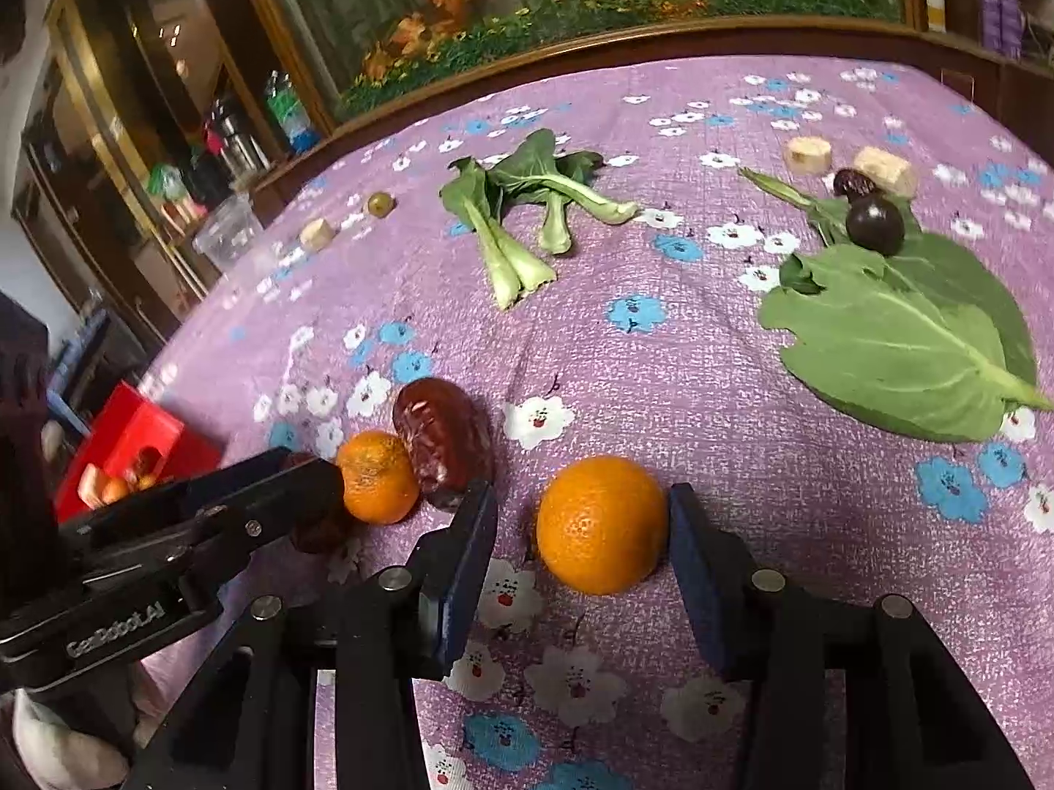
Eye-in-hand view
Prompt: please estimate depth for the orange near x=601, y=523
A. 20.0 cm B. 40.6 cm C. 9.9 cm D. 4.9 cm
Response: C. 9.9 cm

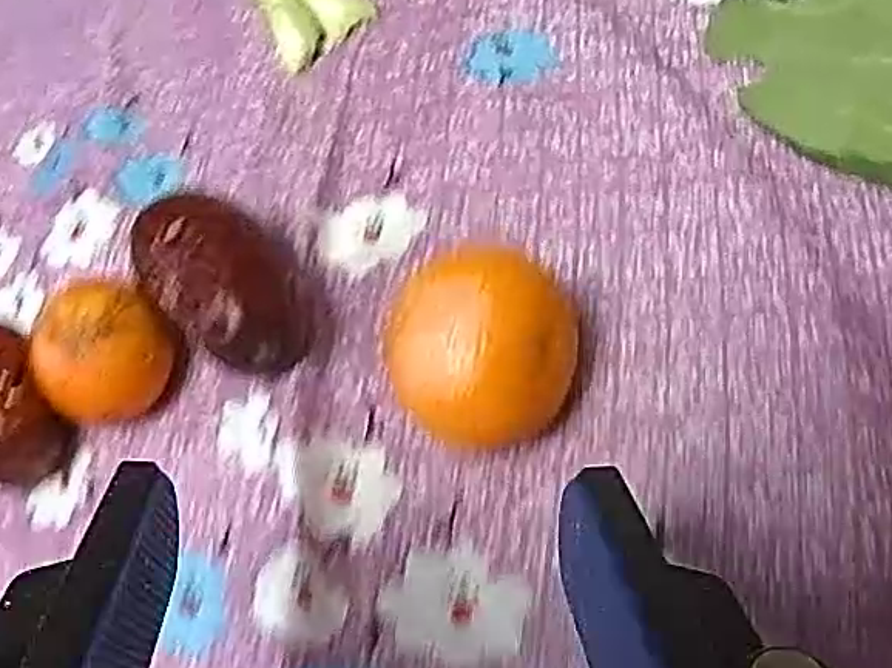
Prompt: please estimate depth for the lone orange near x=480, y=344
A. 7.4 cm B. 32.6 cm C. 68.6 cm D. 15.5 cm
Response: D. 15.5 cm

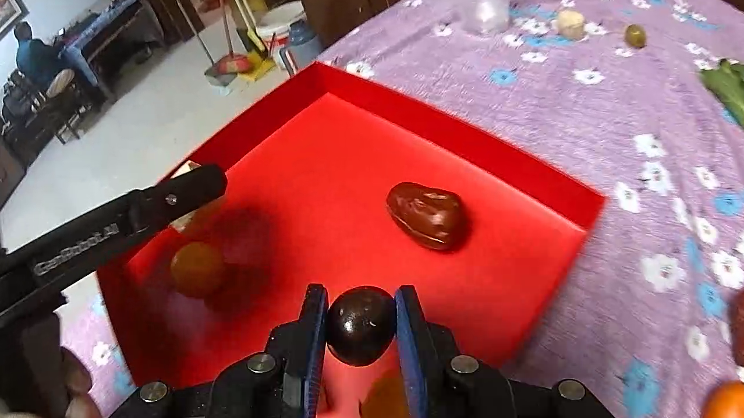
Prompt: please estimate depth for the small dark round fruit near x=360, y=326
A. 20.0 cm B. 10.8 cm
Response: B. 10.8 cm

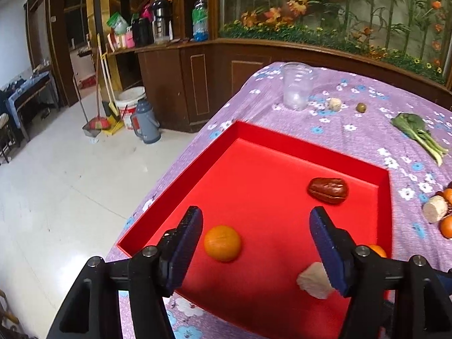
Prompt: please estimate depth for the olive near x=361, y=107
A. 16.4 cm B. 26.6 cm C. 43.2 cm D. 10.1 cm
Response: C. 43.2 cm

